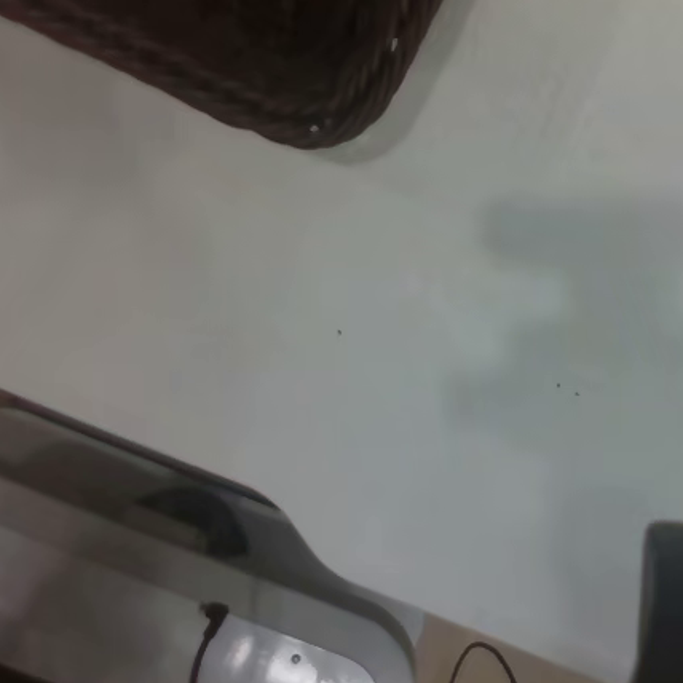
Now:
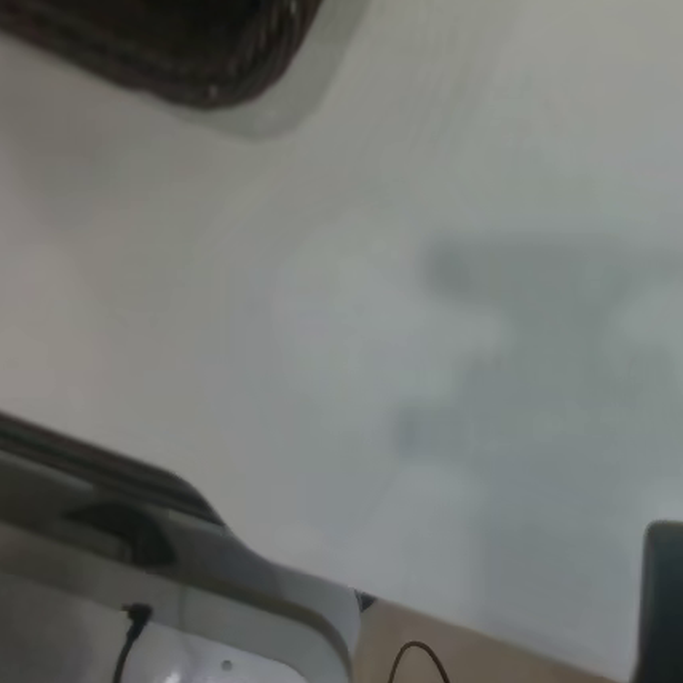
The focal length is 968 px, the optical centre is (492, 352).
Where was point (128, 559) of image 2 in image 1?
[202, 549]
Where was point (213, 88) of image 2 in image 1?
[314, 127]
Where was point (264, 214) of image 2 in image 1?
[353, 239]
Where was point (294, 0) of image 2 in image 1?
[395, 40]
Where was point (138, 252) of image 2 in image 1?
[230, 274]
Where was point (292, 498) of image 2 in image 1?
[372, 520]
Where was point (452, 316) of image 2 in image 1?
[535, 345]
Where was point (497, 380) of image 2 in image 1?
[578, 410]
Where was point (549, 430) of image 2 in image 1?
[629, 462]
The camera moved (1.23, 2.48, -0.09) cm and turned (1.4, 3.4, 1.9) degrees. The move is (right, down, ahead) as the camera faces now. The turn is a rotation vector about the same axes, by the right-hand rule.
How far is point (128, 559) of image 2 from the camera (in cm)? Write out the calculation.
In image 1: (202, 549)
Lens distortion: small
With the camera's turn undone = (202, 549) rotated by (-1.4, -3.4, -1.9) degrees = (144, 589)
Parallax in y = 589 - 559 = 30 px
Pixels from centre = 589 - 352 = 237 px
Depth = (focal length · move down - pixels from centre · move ahead) / parallax = (968 · 2.48 - 237 · (-0.09)) / 30 = (2400.64 - (-21.33)) / 30 = 2421.97 / 30 = 80.7 cm
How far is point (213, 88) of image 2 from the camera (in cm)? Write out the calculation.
In image 1: (314, 127)
Lens distortion: small
With the camera's turn undone = (314, 127) rotated by (-1.4, -3.4, -1.9) degrees = (248, 156)
Parallax in y = 156 - 88 = 68 px
Pixels from centre = 156 - 352 = -196 px
Depth = (focal length · move down - pixels from centre · move ahead) / parallax = (968 · 2.48 - (-196) · (-0.09)) / 68 = (2400.64 - 17.64) / 68 = 2383 / 68 = 35.0 cm
